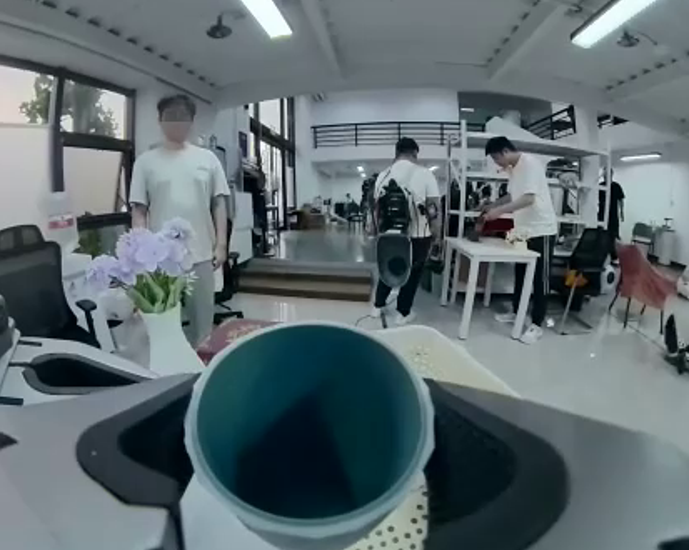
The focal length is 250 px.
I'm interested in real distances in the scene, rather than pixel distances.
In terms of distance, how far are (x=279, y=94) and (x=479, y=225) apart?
3005 millimetres

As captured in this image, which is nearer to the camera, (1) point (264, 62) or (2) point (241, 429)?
(2) point (241, 429)

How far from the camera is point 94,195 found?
5.856 ft

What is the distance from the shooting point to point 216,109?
3019mm

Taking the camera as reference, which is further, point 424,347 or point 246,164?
point 246,164

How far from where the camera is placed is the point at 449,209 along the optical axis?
112.27 inches

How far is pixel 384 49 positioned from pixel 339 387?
10.960ft

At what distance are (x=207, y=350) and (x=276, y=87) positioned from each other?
11.990 ft

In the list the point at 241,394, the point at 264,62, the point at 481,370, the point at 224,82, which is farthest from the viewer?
the point at 224,82

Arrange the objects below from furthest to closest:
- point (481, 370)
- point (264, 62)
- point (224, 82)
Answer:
point (224, 82), point (264, 62), point (481, 370)

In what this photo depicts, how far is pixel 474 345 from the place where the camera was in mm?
1923

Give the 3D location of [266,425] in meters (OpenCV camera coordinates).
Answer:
(-0.034, 0.068, 0.101)

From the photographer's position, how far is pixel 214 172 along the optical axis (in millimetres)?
1273

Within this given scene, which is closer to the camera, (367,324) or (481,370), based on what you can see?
(481,370)

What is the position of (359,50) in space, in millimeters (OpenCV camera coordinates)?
(230, -2508, 2240)

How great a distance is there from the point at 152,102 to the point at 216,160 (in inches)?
78.80

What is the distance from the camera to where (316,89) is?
2.81m

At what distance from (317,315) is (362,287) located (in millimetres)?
710

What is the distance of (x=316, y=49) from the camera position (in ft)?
7.20

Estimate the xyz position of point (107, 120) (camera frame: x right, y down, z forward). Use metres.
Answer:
(-2.468, -1.619, 1.698)

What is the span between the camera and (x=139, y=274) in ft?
0.82

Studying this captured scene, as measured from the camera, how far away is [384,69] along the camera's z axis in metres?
2.59

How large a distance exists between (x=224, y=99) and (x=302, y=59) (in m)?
1.39
